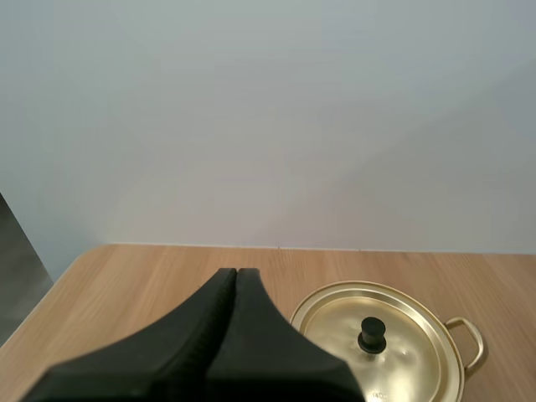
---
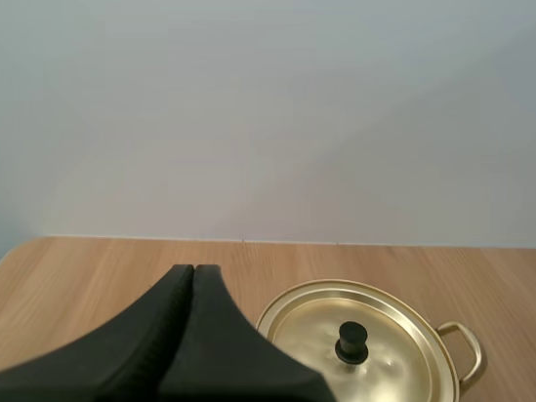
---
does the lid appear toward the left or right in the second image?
Right.

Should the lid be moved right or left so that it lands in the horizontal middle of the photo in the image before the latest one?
Left.

